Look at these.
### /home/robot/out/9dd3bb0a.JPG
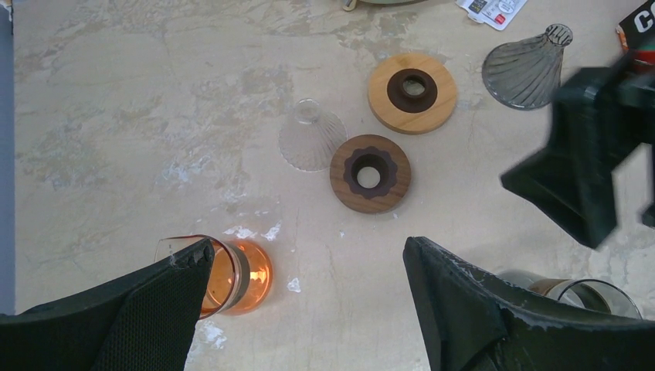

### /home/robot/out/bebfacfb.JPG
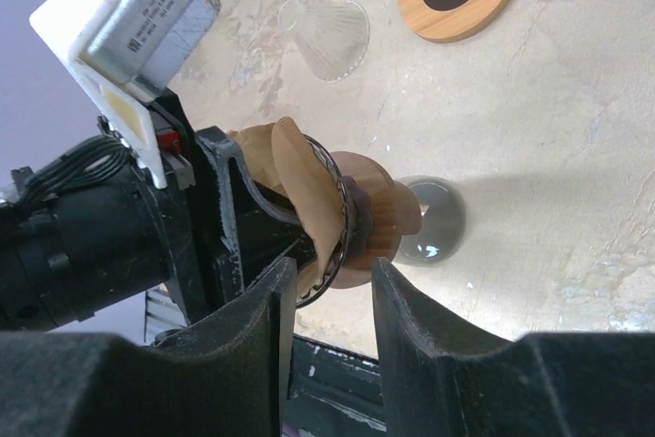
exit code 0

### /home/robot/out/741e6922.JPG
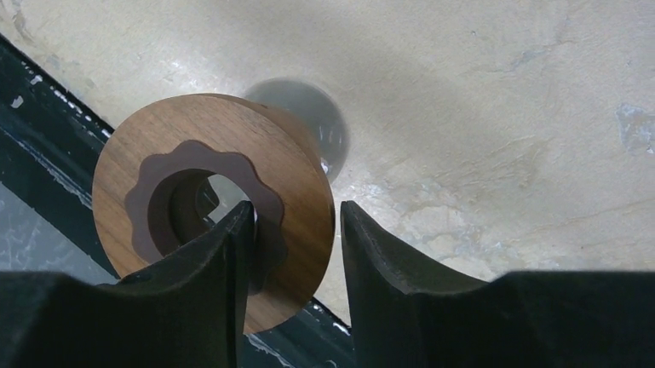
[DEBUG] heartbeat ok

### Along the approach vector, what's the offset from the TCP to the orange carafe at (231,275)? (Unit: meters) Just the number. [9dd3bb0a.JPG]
0.059

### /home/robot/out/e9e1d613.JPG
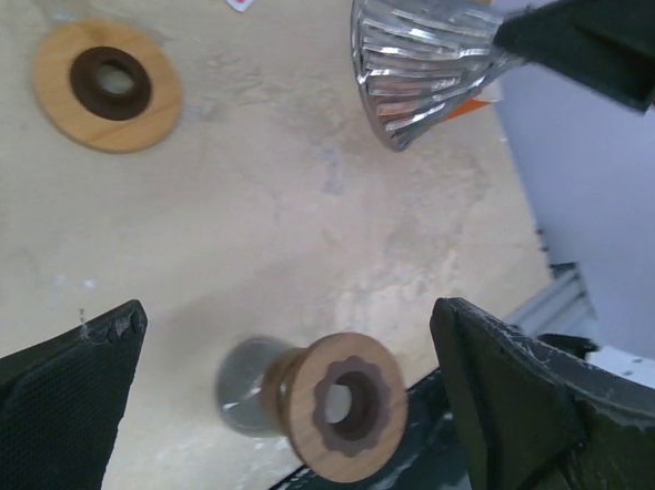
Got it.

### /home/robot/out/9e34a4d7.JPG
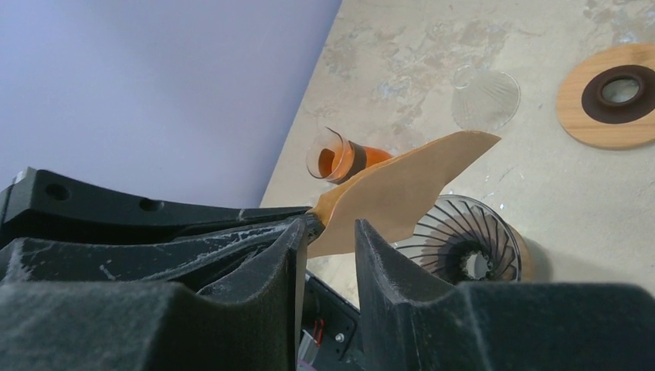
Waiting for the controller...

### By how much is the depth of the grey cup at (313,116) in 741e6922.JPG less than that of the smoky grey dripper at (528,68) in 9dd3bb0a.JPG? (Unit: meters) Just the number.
0.174

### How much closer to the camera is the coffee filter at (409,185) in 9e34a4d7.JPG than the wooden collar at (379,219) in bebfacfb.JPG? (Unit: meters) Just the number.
0.079

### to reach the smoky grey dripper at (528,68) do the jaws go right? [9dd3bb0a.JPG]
Yes

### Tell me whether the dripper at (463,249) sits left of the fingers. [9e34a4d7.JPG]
No

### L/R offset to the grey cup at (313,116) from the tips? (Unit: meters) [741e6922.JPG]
0.010 to the right

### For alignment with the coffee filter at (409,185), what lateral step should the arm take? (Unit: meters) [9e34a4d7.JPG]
0.042 to the right

